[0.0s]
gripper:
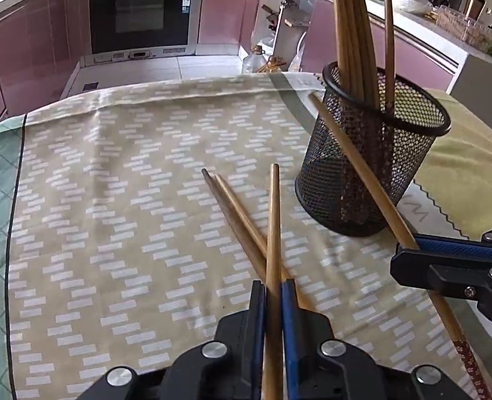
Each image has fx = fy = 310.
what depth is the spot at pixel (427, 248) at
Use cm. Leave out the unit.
12.5
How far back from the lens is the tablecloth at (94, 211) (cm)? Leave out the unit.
19.7
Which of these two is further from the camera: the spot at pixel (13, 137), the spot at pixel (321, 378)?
spot at pixel (13, 137)
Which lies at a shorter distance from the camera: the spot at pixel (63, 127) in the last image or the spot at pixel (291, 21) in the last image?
spot at pixel (63, 127) in the last image
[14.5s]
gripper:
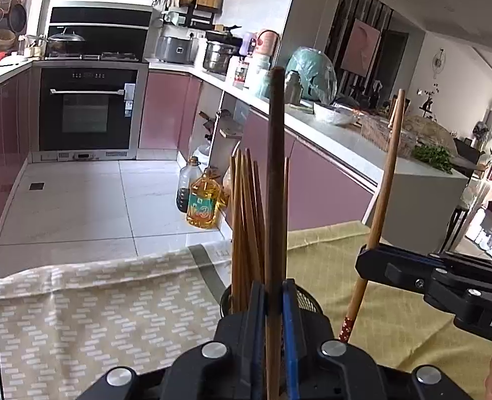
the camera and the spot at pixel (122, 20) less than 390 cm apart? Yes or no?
yes
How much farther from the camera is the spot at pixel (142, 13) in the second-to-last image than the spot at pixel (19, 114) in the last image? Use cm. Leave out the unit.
24.3
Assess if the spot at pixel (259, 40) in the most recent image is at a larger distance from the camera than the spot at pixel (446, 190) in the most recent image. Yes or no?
yes
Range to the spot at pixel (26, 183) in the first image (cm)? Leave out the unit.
20.5
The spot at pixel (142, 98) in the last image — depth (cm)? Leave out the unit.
215.7
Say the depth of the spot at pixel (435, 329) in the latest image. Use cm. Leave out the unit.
36.8
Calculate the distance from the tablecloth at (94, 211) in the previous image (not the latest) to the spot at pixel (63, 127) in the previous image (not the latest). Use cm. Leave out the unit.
11.2
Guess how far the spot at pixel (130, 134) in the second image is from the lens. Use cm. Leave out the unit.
227.2
